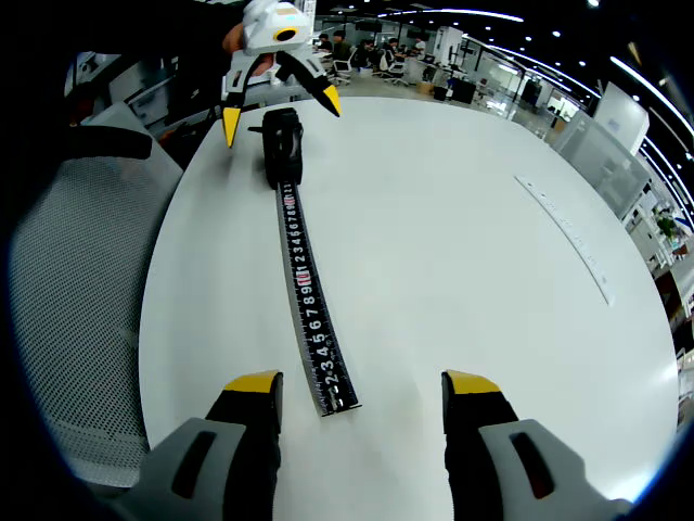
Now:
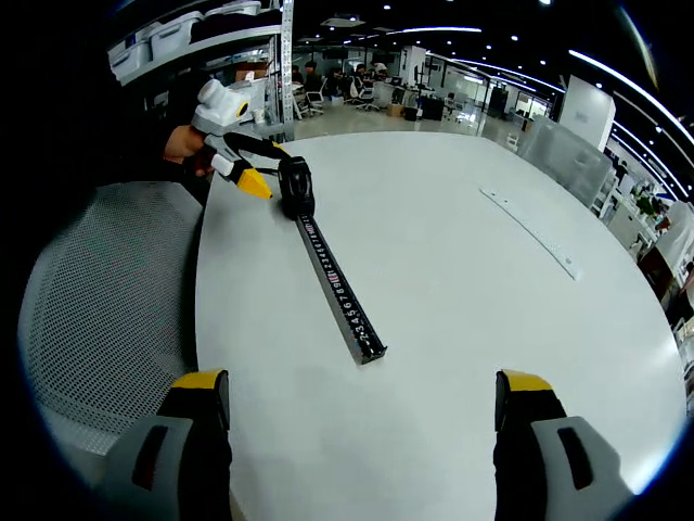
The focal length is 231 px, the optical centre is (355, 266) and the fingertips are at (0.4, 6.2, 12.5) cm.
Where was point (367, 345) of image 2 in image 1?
[333, 394]
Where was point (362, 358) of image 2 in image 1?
[326, 410]
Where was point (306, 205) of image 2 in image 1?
[291, 170]
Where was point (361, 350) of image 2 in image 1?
[324, 399]
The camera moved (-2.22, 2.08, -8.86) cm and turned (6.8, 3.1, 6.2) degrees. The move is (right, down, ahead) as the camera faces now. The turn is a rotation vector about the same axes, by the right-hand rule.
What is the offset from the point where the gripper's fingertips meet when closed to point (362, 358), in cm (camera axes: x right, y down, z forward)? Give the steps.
In image 1: (326, 410)
Lens distortion: too large to triangulate
Estimated depth ≈ 20.5 cm
Right of the camera ≈ 0.7 cm
Down from the camera ≈ 8.7 cm
Offset = (right, down, depth) − fingertips = (0.7, 8.7, 20.5) − (0.4, 6.2, 12.5) = (0.3, 2.5, 8.0) cm
Would closing now pinch that exact spot? no
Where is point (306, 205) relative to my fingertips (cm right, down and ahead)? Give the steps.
In image 1: (291, 170)
Lens distortion: too large to triangulate
Estimated depth ≈ 33.2 cm
Right of the camera ≈ -7.4 cm
Down from the camera ≈ -9.1 cm
Offset = (right, down, depth) − fingertips = (-7.4, -9.1, 33.2) − (0.4, 6.2, 12.5) = (-7.8, -15.3, 20.7) cm
Would closing now pinch that exact spot? no
